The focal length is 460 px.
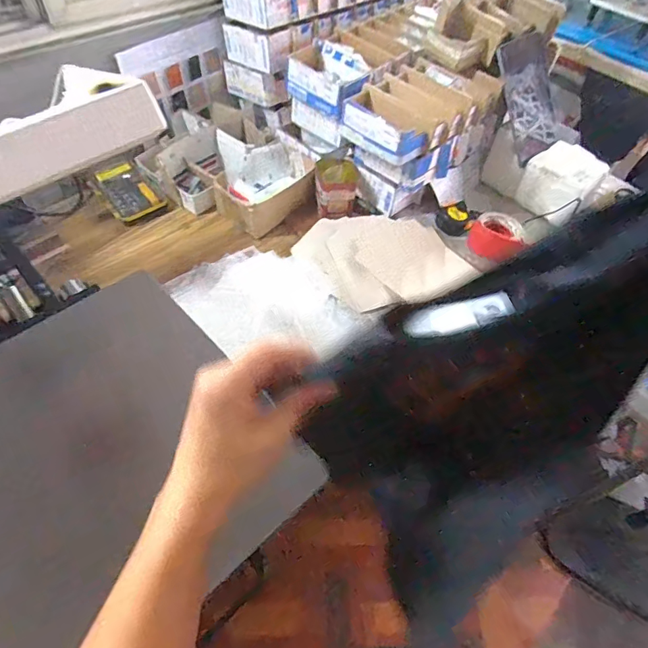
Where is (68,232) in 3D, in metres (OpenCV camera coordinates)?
(-0.537, -0.192, 0.960)

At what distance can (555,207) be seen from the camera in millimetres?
1035

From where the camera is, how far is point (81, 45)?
2.955ft

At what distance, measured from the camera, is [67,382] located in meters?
0.677

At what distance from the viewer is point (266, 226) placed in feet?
3.284

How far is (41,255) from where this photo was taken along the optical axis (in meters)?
0.908

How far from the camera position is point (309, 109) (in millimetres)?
1050

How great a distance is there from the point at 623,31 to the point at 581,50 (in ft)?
0.502

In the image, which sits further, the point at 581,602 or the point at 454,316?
the point at 581,602

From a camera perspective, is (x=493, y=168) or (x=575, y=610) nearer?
(x=493, y=168)

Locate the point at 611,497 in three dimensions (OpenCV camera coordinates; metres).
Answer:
(0.928, 0.560, 1.471)

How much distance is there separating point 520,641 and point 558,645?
10.6cm

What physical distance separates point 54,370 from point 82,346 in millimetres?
51

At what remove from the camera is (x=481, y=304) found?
0.307 metres

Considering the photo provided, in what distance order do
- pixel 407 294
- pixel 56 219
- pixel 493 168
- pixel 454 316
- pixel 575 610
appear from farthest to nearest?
pixel 575 610 > pixel 493 168 > pixel 56 219 > pixel 407 294 > pixel 454 316

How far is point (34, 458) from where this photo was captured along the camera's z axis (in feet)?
2.074

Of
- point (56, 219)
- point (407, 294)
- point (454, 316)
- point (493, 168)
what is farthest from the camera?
point (493, 168)

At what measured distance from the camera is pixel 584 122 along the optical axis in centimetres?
151.5

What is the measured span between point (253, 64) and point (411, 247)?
1.953ft

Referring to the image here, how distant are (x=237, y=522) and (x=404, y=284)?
54.9 cm

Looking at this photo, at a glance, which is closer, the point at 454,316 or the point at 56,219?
the point at 454,316

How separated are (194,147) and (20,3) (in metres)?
0.396

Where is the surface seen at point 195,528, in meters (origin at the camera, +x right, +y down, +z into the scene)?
(-0.082, 0.131, 0.292)
